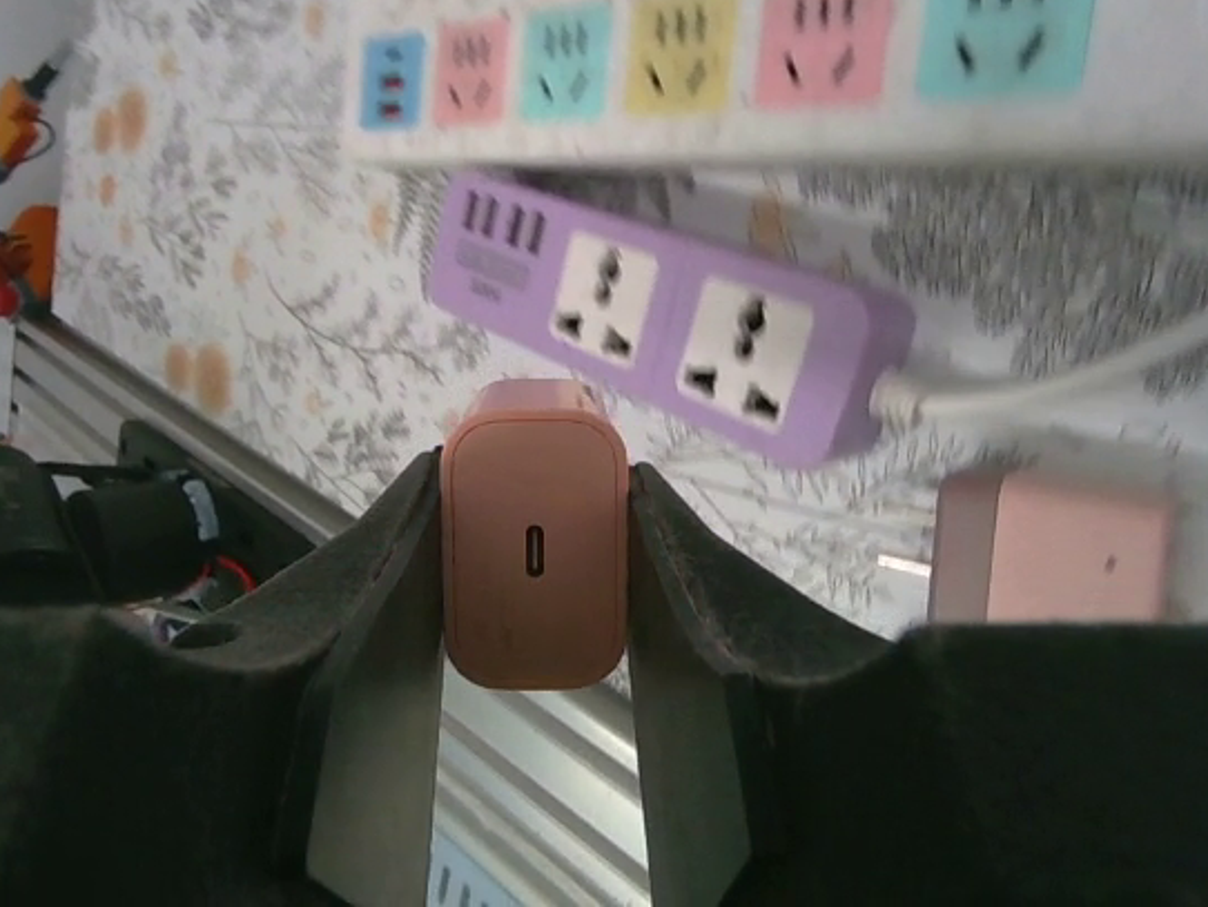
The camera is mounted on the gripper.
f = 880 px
The purple two-socket power strip at (671, 313) has a width of 4.8 centimetres.
Between the floral bench at (235, 284) and the salmon-pink rectangular plastic plug at (529, 573), the more distant from the lens is the floral bench.
